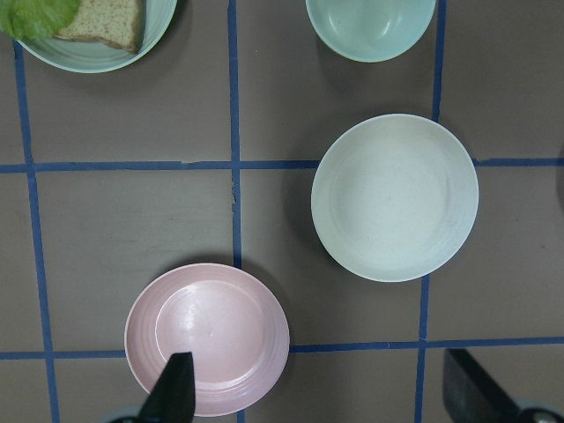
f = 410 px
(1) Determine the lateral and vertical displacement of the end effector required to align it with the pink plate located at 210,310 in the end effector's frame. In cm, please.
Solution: 10.9 cm to the left / 10.8 cm down
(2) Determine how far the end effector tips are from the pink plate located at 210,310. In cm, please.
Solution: about 39.2 cm
